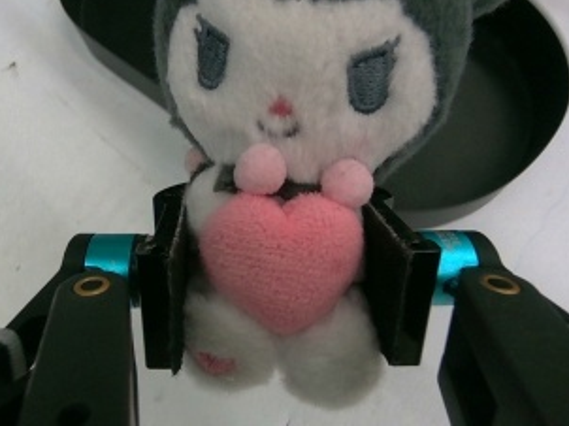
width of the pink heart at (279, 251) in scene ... 1 inch
